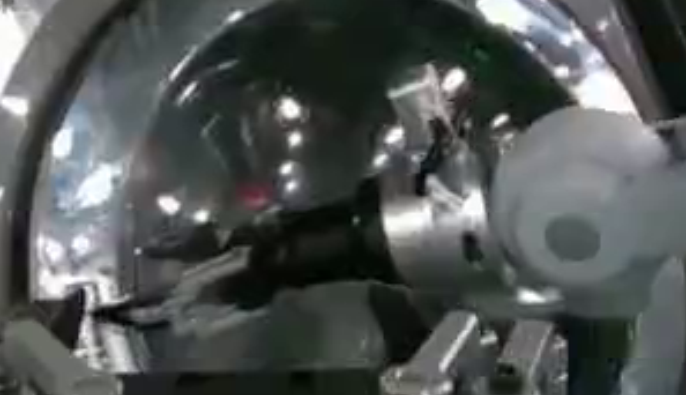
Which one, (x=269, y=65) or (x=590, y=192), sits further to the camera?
(x=269, y=65)

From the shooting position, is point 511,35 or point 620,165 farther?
point 511,35

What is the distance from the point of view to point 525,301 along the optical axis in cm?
44.4

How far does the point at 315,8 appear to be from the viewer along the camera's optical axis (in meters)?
0.595

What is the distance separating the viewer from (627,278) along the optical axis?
0.423m

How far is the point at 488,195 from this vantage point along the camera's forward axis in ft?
1.383

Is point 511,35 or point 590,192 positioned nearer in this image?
point 590,192

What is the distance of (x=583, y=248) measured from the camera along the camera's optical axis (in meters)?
0.411

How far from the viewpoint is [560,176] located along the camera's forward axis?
40.4 cm

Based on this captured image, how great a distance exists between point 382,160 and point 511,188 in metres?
0.248

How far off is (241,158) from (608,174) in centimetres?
29.4

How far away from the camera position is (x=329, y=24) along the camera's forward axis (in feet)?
1.996

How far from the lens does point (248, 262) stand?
448mm

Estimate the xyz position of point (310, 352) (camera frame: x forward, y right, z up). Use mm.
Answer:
(616, -28, -120)

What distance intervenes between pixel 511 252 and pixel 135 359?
25.3 cm

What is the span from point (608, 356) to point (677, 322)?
0.071 m

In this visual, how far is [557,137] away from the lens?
0.411 m

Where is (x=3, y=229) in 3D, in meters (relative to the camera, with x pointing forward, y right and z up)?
(0.532, -0.250, -0.026)

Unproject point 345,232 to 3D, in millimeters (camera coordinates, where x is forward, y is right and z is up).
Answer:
(441, -1, -19)

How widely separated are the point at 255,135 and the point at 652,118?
369mm

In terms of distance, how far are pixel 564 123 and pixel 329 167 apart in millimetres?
250
